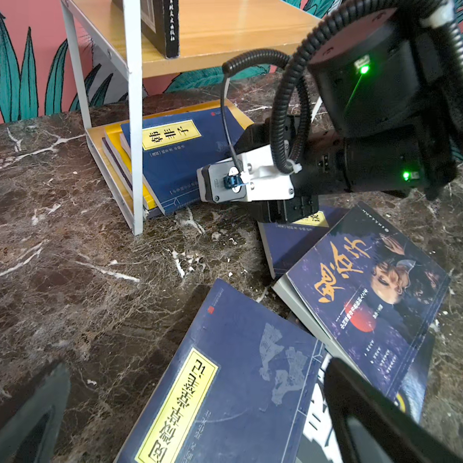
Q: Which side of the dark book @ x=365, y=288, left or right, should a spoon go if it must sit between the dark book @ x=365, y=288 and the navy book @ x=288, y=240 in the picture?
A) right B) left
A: B
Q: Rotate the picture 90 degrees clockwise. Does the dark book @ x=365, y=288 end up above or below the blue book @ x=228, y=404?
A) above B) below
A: B
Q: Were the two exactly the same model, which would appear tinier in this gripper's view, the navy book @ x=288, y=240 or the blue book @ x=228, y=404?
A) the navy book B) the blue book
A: A
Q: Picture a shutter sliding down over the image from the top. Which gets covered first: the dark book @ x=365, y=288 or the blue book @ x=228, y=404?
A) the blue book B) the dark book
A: B
